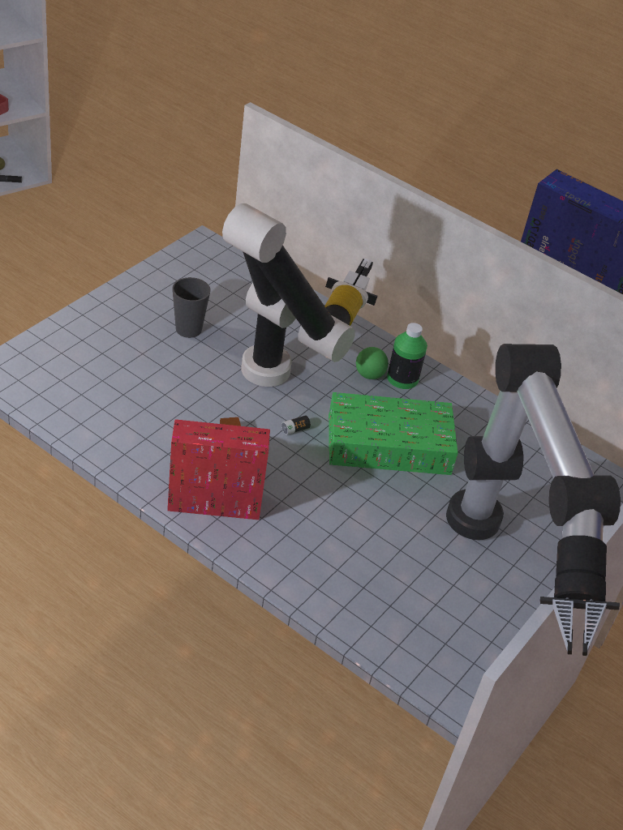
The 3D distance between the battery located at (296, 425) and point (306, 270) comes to 0.64 m.
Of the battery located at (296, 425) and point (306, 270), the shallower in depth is the battery located at (296, 425).
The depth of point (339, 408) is 2.26 m.
